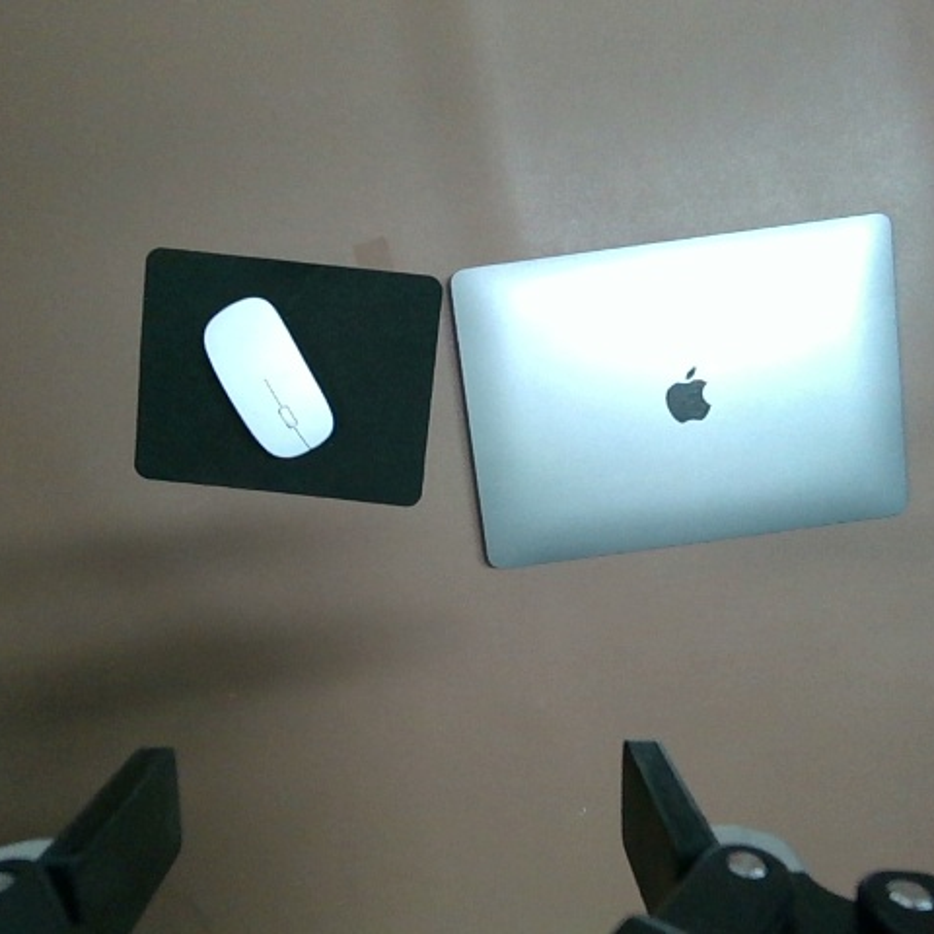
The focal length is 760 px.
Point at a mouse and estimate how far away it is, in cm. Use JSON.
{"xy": [265, 378], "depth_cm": 50.7}
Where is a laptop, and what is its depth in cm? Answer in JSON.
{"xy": [685, 390], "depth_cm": 52.4}
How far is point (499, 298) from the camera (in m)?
0.52
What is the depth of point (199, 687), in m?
0.56
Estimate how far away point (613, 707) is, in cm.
56.2
